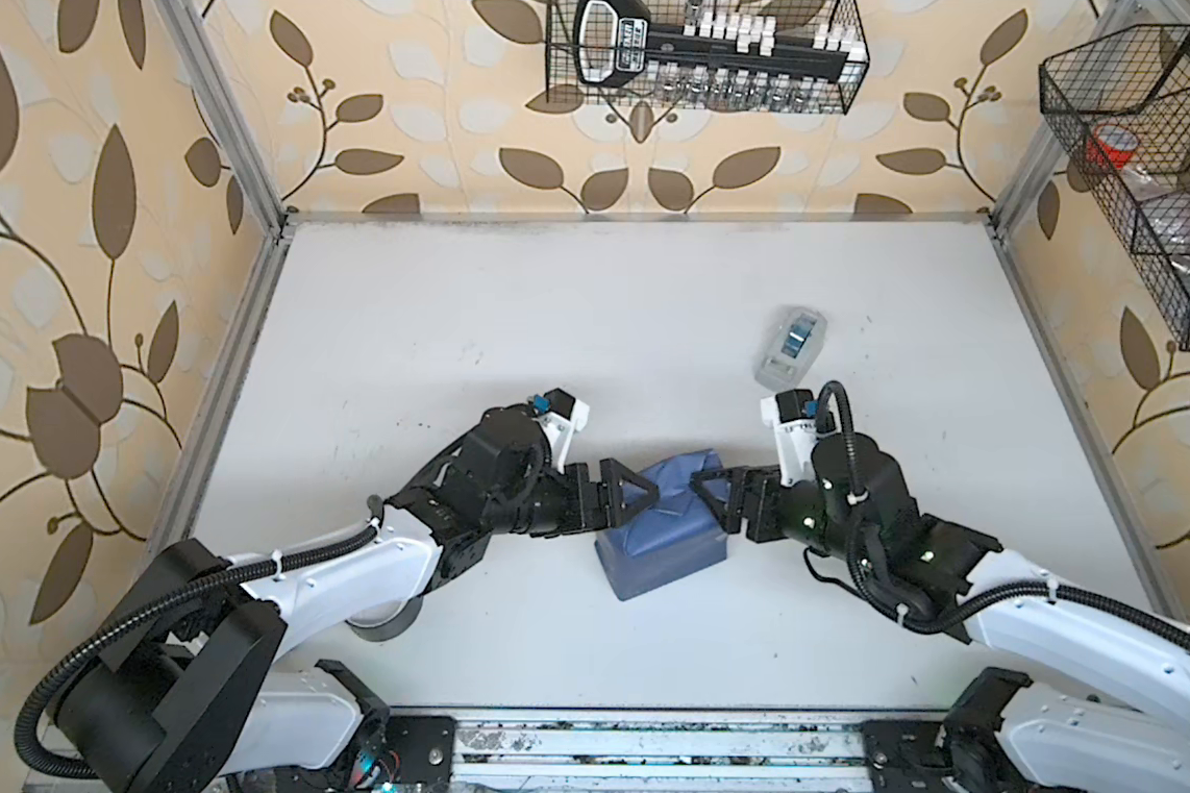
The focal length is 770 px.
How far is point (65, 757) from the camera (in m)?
0.443
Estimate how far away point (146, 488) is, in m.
0.950
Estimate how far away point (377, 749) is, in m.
0.680
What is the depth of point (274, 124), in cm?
113.0
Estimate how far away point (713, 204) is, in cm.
123.5
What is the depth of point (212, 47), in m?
1.036
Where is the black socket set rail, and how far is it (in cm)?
(711, 53), 85.5 cm
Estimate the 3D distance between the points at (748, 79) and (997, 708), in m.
0.666
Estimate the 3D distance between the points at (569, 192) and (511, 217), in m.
0.102
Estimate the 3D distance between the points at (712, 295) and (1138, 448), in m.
0.573
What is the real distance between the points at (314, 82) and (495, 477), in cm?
67.8
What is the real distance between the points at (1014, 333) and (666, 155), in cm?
56.2
